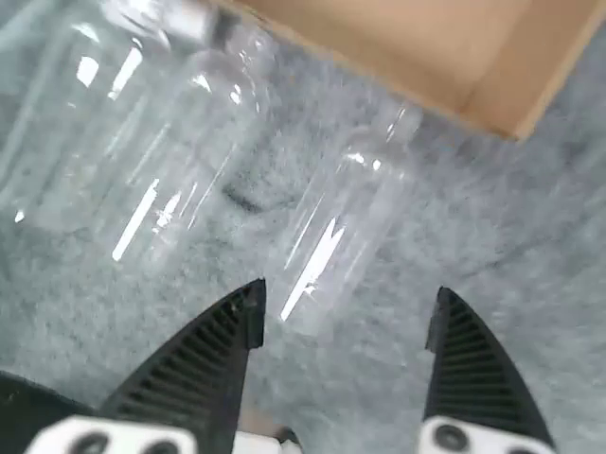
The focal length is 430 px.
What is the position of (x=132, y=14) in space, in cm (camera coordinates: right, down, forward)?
(-7.7, -9.2, 18.4)

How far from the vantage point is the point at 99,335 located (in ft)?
0.784

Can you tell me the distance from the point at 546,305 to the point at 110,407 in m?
0.225

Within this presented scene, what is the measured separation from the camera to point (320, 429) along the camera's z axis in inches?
10.55

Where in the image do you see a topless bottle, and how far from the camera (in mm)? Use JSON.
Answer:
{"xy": [336, 237], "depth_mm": 224}

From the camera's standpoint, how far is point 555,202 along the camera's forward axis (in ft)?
0.710

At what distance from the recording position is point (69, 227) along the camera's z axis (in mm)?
216

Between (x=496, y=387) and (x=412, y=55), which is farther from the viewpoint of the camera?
(x=412, y=55)

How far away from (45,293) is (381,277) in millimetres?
181

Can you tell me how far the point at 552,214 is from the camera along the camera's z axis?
0.715ft

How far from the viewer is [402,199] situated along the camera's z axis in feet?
0.712

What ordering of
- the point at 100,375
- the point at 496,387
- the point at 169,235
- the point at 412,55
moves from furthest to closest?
the point at 100,375, the point at 169,235, the point at 412,55, the point at 496,387

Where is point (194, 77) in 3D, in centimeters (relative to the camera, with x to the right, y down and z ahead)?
(-5.3, -6.8, 19.4)

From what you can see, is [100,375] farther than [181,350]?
Yes

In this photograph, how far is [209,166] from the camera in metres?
0.206

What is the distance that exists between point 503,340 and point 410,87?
0.493ft

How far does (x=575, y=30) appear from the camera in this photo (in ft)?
0.491

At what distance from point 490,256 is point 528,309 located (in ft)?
0.130
